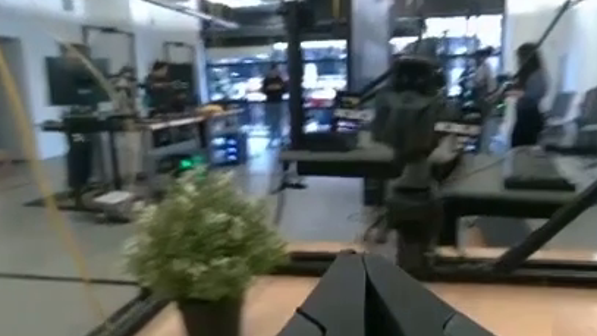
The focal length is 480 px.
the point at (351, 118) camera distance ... 24 in.
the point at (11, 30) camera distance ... 205 in.
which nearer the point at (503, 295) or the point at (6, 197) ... The point at (503, 295).
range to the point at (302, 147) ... 52 in.
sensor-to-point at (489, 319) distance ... 25 in.
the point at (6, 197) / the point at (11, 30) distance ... 72 in.
